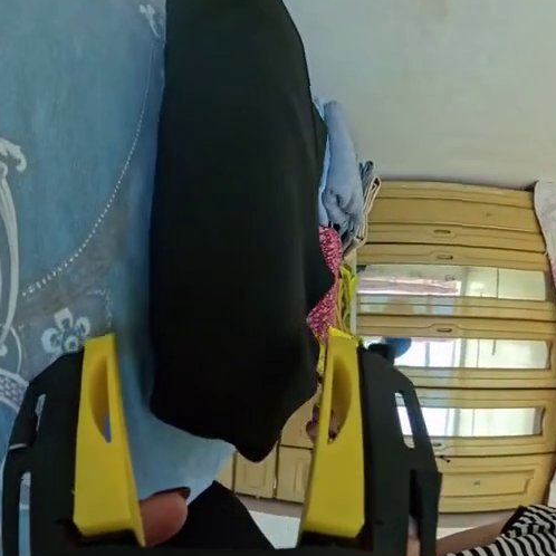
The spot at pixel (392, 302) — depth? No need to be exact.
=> approximately 181cm
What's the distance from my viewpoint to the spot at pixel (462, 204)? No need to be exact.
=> approximately 178cm
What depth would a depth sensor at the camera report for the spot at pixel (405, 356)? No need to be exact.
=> approximately 178cm
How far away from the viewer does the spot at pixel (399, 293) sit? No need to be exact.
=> approximately 181cm
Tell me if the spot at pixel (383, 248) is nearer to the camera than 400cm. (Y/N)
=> Y
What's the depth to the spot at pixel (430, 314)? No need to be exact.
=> approximately 176cm
